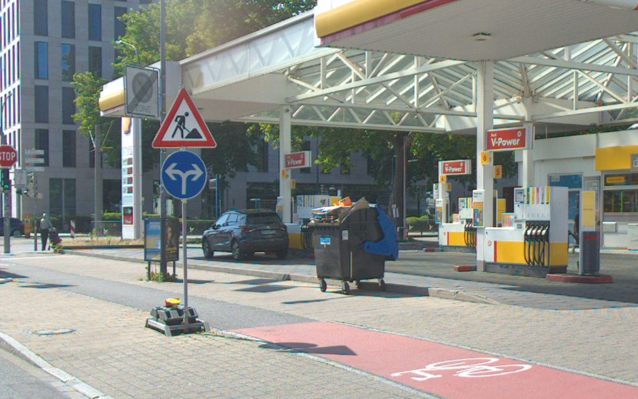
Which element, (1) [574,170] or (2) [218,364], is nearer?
(2) [218,364]

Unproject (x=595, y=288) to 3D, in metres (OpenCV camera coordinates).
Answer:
(5.36, 1.63, 17.84)

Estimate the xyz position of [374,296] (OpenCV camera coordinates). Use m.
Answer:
(0.93, 1.56, 15.76)

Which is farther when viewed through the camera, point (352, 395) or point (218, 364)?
point (218, 364)

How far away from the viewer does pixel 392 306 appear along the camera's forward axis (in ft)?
47.1

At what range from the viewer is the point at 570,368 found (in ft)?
28.2

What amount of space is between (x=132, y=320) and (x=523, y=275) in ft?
34.1

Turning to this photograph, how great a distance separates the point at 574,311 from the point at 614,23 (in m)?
7.65

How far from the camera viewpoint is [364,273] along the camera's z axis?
16.6 metres

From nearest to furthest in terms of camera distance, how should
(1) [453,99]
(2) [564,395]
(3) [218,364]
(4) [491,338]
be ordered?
(2) [564,395]
(3) [218,364]
(4) [491,338]
(1) [453,99]

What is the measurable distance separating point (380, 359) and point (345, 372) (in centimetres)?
74

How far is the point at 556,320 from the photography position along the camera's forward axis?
39.2 ft

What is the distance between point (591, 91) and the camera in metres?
38.5

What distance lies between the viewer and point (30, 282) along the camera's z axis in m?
22.3

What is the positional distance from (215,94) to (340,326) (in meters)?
19.9

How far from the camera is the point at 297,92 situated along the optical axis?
32.7 metres

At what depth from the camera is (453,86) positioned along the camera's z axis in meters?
36.1

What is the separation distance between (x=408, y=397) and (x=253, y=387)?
1537 mm

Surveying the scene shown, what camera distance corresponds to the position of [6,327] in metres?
13.5

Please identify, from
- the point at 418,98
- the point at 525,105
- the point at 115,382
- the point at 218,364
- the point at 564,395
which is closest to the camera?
the point at 564,395

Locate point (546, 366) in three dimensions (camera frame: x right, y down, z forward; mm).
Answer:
(2181, 1523, 8852)

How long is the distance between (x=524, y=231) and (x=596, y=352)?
39.5 ft

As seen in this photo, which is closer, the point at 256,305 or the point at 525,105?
the point at 256,305
